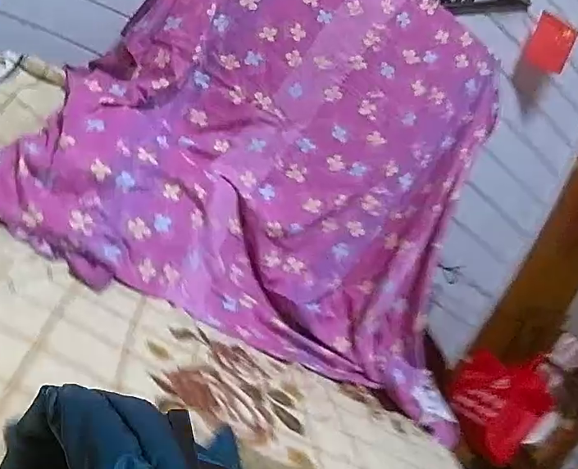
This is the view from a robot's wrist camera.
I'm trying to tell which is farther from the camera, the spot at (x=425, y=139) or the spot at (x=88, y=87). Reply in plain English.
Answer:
Probably the spot at (x=425, y=139).
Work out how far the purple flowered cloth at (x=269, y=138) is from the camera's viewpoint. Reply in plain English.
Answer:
1.22 m or so.
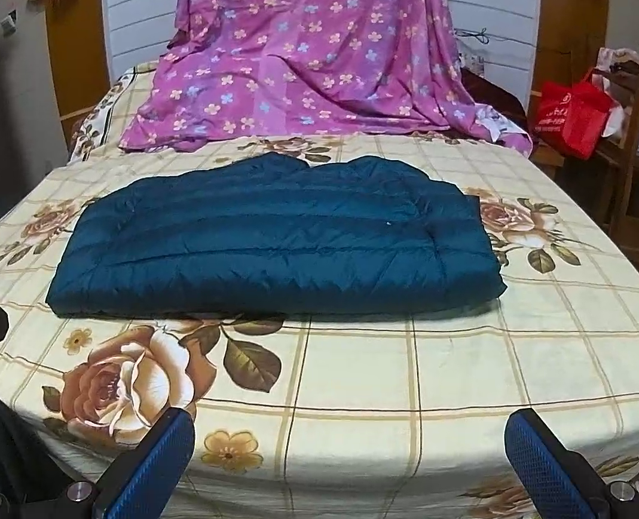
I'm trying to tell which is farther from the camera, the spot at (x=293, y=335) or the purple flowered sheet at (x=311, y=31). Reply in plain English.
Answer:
Probably the purple flowered sheet at (x=311, y=31).
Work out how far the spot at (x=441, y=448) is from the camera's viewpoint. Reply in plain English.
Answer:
0.26 m or so.
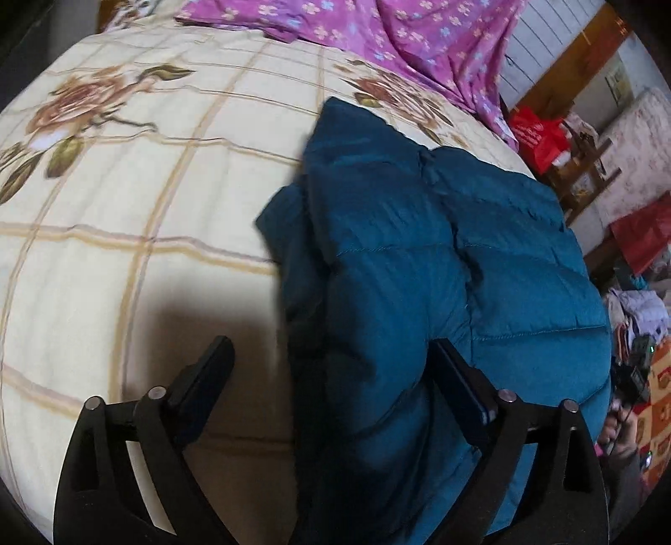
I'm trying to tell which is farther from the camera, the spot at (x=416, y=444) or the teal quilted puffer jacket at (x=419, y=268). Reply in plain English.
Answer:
Probably the teal quilted puffer jacket at (x=419, y=268).
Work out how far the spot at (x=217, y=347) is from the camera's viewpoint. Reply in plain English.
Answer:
0.09 m or so.
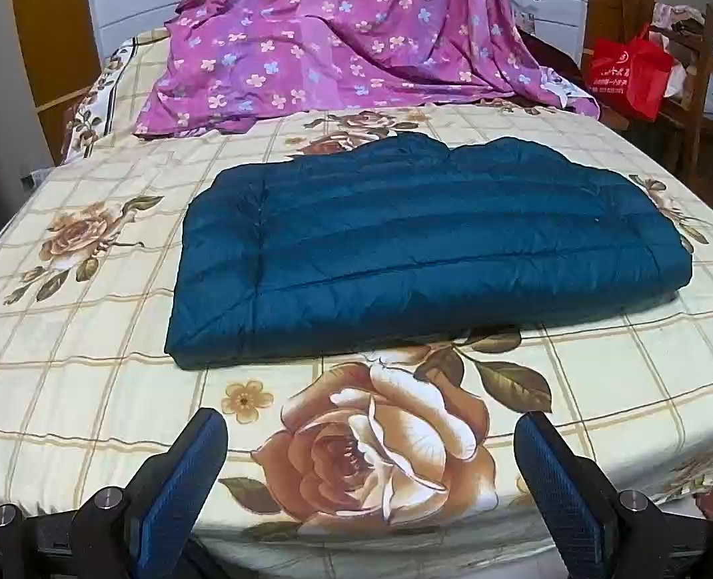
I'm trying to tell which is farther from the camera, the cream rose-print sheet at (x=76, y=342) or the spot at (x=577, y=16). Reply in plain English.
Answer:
Probably the spot at (x=577, y=16).
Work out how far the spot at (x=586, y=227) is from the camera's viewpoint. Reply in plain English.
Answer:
0.38 m or so.
